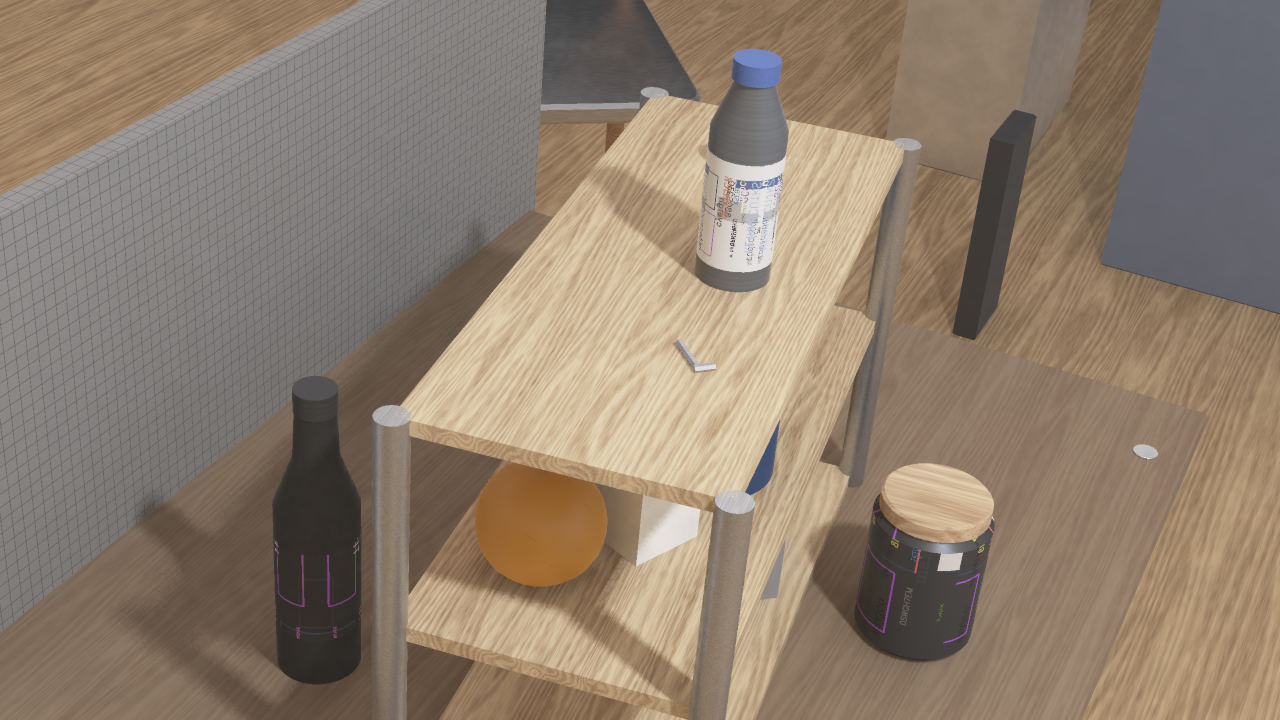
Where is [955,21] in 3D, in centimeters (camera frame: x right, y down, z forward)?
(57.0, -61.1, 338.8)

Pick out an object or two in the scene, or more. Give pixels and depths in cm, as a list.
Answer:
- bottle [317, 545]: 126.6 cm
- jar [924, 561]: 134.9 cm

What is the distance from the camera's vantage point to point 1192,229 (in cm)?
316.0

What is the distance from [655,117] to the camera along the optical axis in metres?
1.44

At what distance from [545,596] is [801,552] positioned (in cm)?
36.2

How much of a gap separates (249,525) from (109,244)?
10.50 inches

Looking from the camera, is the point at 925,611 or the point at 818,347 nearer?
the point at 925,611

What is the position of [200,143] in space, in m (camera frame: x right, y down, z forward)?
(-0.327, -0.161, 1.398)

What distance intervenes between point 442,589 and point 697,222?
0.31m

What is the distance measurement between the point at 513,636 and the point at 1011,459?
25.46 inches

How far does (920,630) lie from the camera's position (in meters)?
1.38

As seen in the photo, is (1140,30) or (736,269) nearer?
(736,269)

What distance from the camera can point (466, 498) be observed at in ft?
5.03

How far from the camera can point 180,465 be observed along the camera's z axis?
4.930 ft

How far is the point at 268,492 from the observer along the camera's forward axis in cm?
151.8

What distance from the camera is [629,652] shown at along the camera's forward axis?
113.9 centimetres

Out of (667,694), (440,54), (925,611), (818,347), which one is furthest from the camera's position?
(440,54)

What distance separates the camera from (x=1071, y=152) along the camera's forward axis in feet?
11.99
